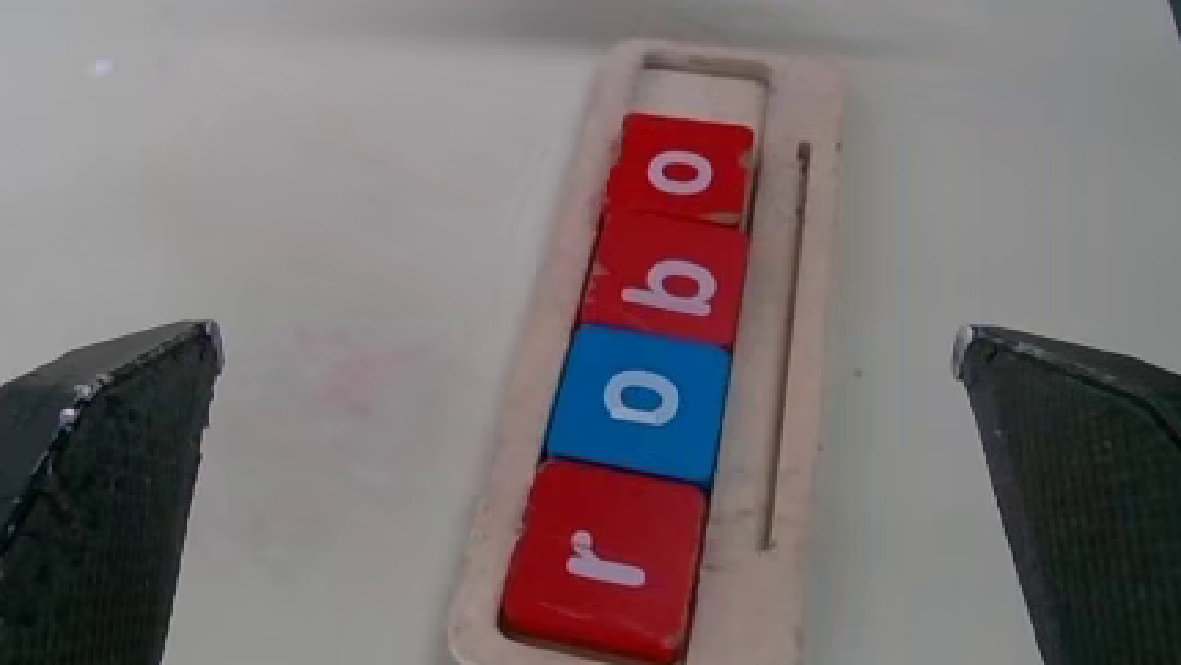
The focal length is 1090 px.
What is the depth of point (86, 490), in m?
0.07
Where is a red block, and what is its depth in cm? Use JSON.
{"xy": [605, 564], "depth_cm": 18.4}
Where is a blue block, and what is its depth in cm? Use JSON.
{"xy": [641, 397], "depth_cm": 20.5}
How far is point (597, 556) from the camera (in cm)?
18.6
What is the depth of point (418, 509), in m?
0.20
